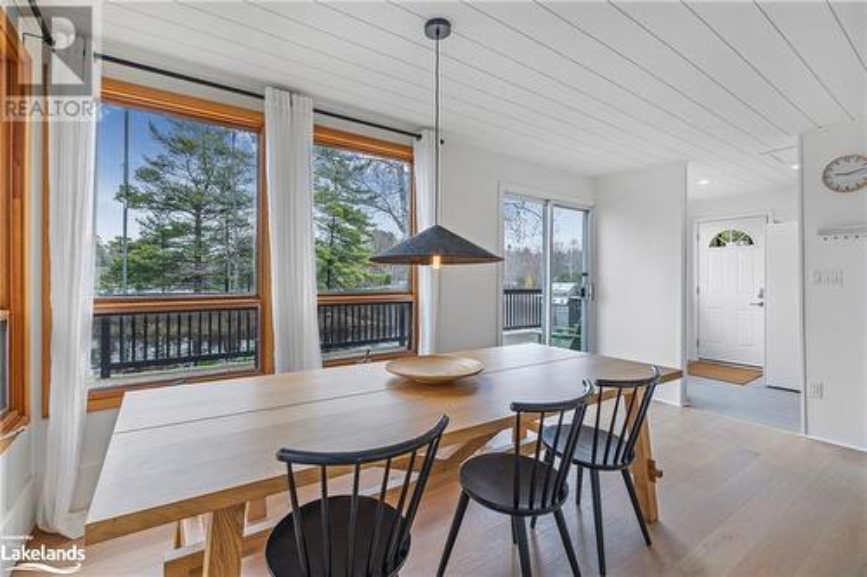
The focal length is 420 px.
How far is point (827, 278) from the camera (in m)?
3.334
